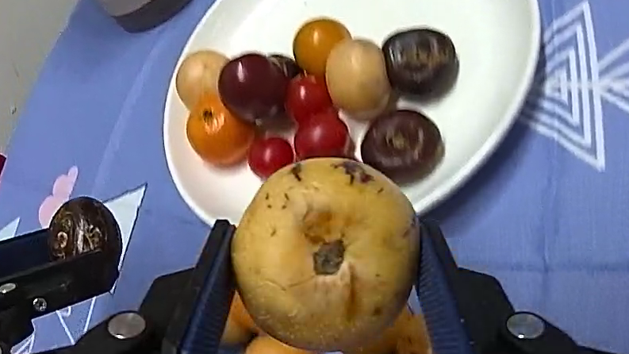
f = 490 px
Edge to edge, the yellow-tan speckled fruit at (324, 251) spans 1.7 inches.
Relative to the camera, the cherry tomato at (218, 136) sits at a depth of 11.7 inches.
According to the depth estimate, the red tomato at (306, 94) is 11.3 inches from the camera.
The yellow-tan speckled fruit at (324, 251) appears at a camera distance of 4.1 inches.
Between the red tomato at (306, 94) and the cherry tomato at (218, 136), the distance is 2.4 inches.
